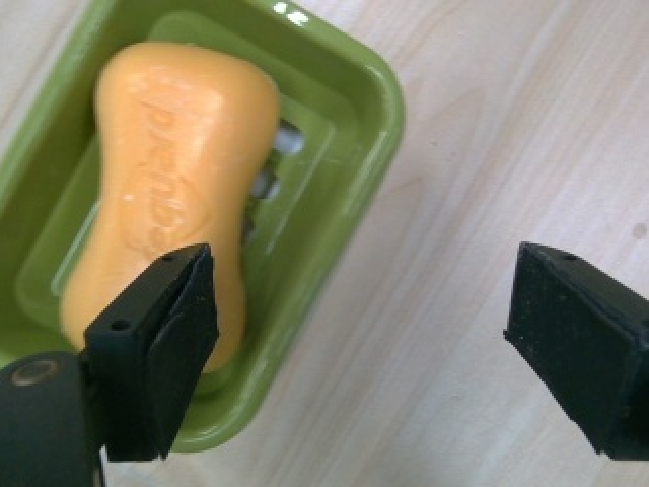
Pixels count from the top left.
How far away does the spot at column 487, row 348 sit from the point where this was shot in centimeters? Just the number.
17.2
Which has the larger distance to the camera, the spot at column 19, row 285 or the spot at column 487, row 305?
spot at column 487, row 305
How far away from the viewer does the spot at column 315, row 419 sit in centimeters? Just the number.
16.4
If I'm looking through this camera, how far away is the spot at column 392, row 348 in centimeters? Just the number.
16.7
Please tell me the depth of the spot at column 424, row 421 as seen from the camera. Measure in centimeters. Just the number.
16.9
